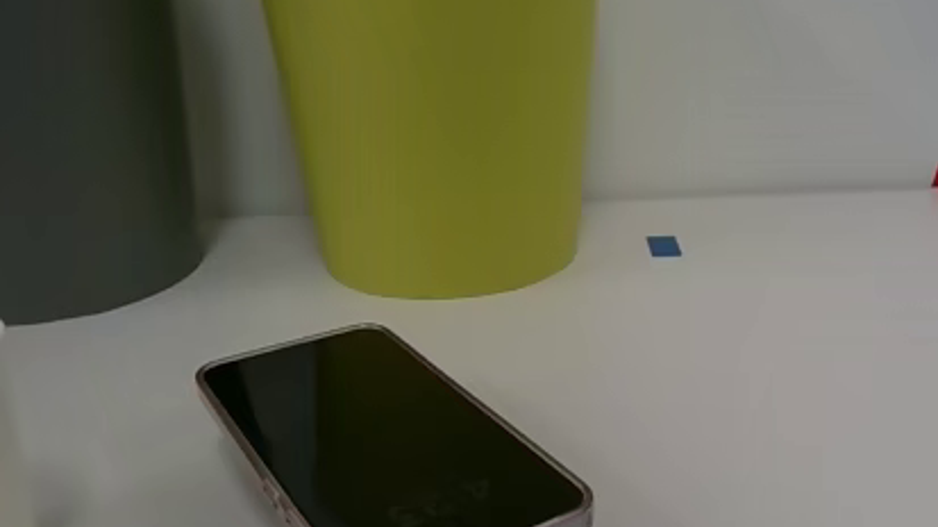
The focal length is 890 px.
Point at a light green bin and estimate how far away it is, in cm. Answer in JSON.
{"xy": [432, 35], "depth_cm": 42.5}
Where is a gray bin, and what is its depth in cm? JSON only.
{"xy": [96, 182], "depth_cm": 46.8}
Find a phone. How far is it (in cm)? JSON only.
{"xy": [391, 480], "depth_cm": 27.3}
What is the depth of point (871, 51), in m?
0.619
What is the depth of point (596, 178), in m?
0.653
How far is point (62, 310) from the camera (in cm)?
48.5
